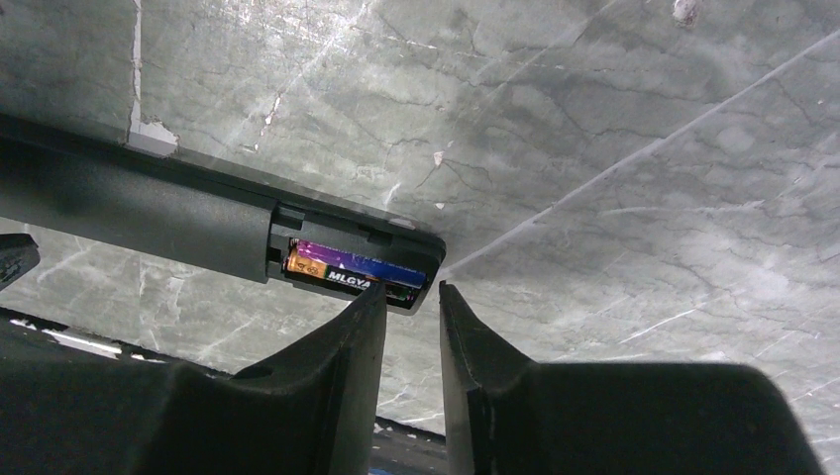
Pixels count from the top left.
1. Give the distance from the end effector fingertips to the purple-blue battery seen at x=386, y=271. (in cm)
~1cm
